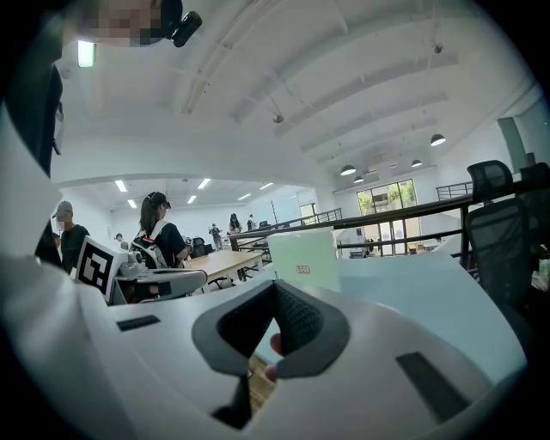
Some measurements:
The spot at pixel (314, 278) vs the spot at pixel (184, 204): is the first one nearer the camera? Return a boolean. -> true
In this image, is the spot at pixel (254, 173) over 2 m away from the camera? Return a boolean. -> true
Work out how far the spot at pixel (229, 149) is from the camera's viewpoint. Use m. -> Roughly 2.5 m.
